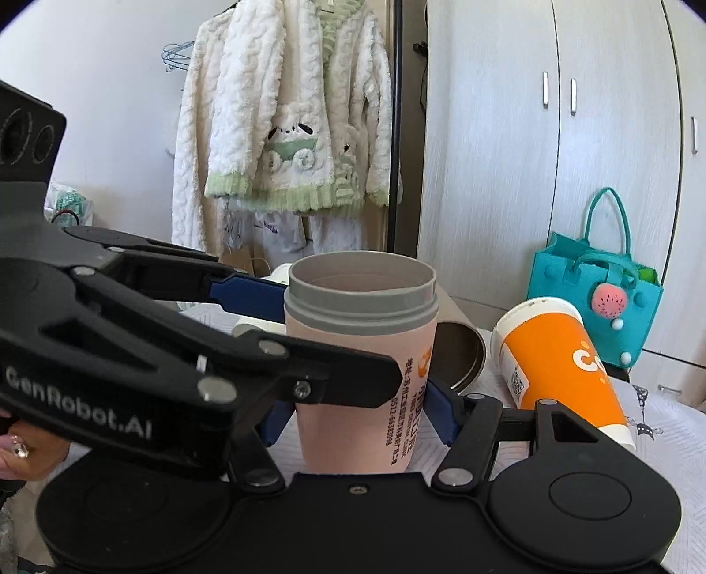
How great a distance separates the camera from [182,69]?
0.917m

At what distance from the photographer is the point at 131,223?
3.565ft

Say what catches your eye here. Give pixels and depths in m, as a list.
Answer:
- orange cup (561,371): 0.178 m

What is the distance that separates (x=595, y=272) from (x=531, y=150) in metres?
0.343

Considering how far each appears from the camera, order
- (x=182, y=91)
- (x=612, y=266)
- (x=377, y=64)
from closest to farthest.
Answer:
(x=612, y=266) < (x=377, y=64) < (x=182, y=91)

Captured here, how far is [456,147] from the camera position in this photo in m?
0.746

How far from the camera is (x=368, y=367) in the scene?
0.094m

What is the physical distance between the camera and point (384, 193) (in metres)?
0.818

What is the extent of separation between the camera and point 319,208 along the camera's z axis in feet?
2.247

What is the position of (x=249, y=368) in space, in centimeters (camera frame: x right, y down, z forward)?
(-2.3, 1.3, 6.8)

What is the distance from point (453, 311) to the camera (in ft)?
0.731

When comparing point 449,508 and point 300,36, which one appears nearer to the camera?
point 449,508

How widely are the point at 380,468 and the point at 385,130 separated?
2.756 ft

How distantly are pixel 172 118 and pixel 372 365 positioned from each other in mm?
1464

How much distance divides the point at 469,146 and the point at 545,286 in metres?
0.404

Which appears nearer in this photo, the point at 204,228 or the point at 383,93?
the point at 383,93

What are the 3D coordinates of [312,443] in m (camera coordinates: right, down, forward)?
(-0.017, 0.052, 0.119)

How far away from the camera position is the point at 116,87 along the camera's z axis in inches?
29.77
